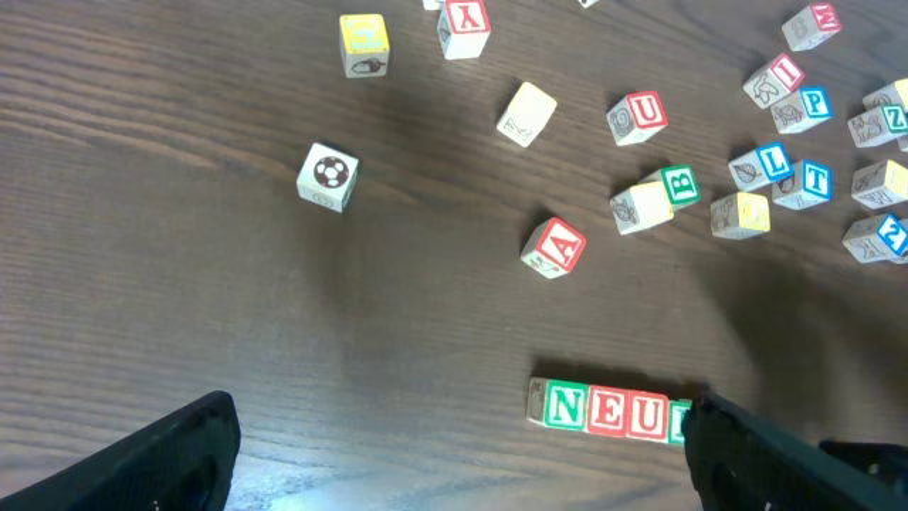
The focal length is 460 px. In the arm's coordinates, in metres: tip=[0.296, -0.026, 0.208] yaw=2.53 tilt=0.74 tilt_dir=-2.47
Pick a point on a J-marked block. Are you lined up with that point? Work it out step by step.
J-marked block: pixel (556, 243)
Going straight down, the gripper lands at: (370, 385)
Offset right in the image ≈ 0.118 m
Offset up in the image ≈ 0.096 m
Image right, in the arm's axes = (cos(yaw), sin(yaw)) = (cos(2.53), sin(2.53)) = (-0.819, 0.574)
Image up, in the arm's axes = (-sin(yaw), cos(yaw)) = (-0.574, -0.819)
Move = offset right * image right + offset up * image up = 0.118 * (-0.819, 0.574) + 0.096 * (-0.574, -0.819) = (-0.152, -0.011) m
Goal = tip + move = (0.296, -0.026) + (-0.152, -0.011) = (0.144, -0.037) m
Length of the move = sqrt((-0.152)^2 + (-0.011)^2) = 0.152 m
Lined up (within 0.02 m)? 0.152 >= 0.02, so no
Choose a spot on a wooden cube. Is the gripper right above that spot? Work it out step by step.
Wooden cube: pixel (739, 212)
Going straight down, the gripper lands at: (370, 385)
Offset right in the image ≈ 0.277 m
Offset up in the image ≈ 0.133 m
Image right, in the arm's axes = (cos(yaw), sin(yaw)) = (cos(2.53), sin(2.53)) = (-0.819, 0.574)
Image up, in the arm's axes = (-sin(yaw), cos(yaw)) = (-0.574, -0.819)
Move = offset right * image right + offset up * image up = 0.277 * (-0.819, 0.574) + 0.133 * (-0.574, -0.819) = (-0.303, 0.050) m
Goal = tip + move = (0.296, -0.026) + (-0.303, 0.050) = (-0.007, 0.024) m
Length of the move = sqrt((-0.303)^2 + 0.050^2) = 0.307 m
Lined up (within 0.02 m)? 0.307 >= 0.02, so no
